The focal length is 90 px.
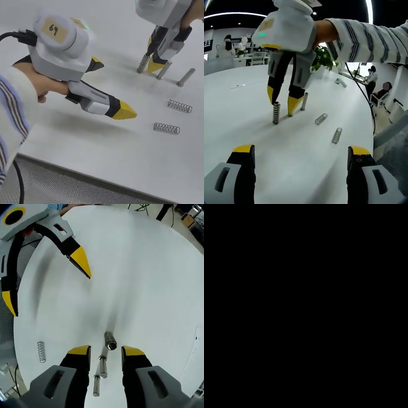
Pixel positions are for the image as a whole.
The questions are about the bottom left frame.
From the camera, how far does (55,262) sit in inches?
6.94

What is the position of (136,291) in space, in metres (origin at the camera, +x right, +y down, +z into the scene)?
(0.070, -0.030, 0.173)

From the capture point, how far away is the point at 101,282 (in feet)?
0.569

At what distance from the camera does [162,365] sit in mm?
158

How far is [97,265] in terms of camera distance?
176mm

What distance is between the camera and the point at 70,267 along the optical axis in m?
0.175

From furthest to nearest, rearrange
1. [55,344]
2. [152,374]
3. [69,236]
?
1. [55,344]
2. [69,236]
3. [152,374]

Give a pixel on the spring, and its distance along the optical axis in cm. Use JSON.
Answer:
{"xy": [110, 340], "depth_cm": 11.2}

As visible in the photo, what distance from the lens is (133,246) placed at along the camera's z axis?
18.3 cm

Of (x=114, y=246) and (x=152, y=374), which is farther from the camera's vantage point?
(x=114, y=246)

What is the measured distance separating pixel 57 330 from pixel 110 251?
20.7 cm

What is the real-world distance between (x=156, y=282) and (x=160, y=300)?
4.1 centimetres

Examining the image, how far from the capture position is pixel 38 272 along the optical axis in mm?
174

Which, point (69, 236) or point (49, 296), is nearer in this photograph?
point (69, 236)

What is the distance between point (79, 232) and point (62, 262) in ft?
0.356

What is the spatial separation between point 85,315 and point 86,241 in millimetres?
183

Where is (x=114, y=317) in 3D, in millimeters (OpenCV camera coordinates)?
(23, 22, 168)

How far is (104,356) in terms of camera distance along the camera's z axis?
6.34 inches
